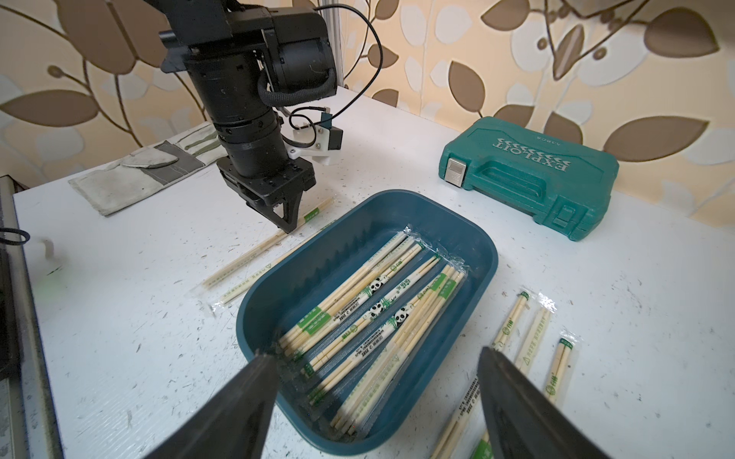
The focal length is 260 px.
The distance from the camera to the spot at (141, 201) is 41.7 centimeters.
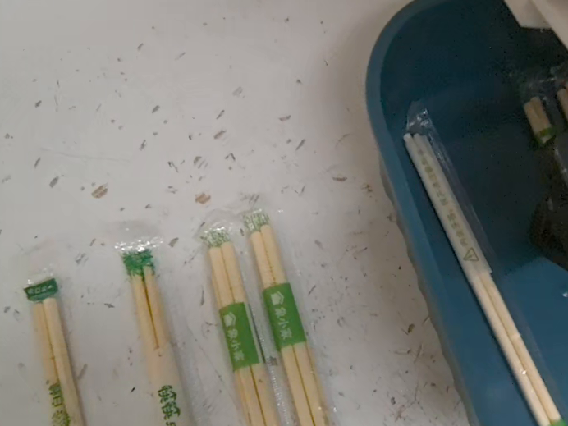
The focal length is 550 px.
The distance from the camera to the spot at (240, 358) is 24.5 centimeters.
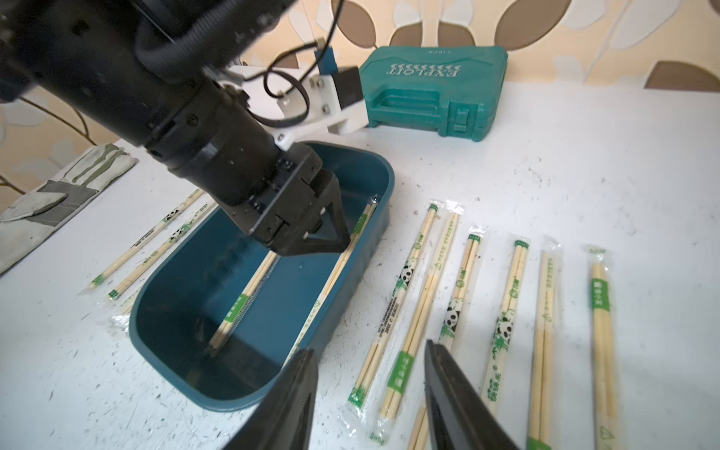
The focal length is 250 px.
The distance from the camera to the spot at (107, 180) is 45.5 centimeters.
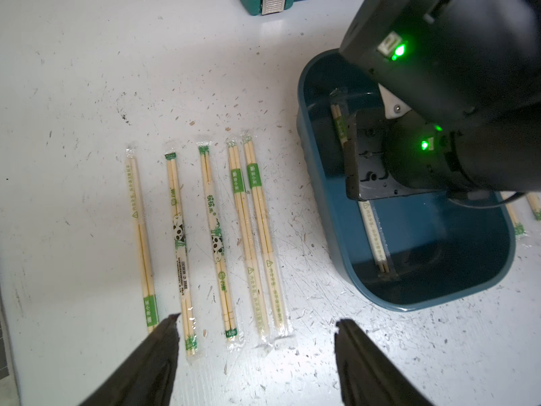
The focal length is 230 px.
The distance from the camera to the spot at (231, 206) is 26.1 centimeters.
